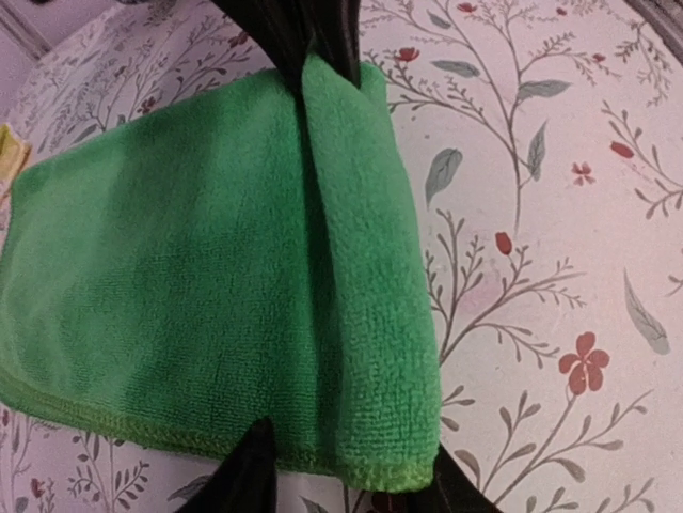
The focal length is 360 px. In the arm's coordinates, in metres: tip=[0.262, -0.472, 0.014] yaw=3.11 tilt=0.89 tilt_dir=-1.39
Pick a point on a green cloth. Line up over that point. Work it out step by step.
Green cloth: at (211, 273)
Going straight down, the gripper lands at: (339, 435)
Error right in the image ≈ -0.044 m
Error up in the image ≈ 0.051 m
Image right, in the arm's axes = (cos(yaw), sin(yaw)) = (cos(3.11), sin(3.11)) = (-1.000, 0.032)
Image up, in the arm's axes = (-sin(yaw), cos(yaw)) = (-0.032, -1.000)
Move = error right × image right + error up × image up = -0.044 × (-1.000, 0.032) + 0.051 × (-0.032, -1.000) = (0.042, -0.052) m
Target = tip + move = (0.262, -0.472) + (0.042, -0.052) = (0.304, -0.524) m
Length of the move = √(0.042² + (-0.052)²) = 0.067 m
Already lined up (within 0.02 m)? 0.067 ≥ 0.02, so no
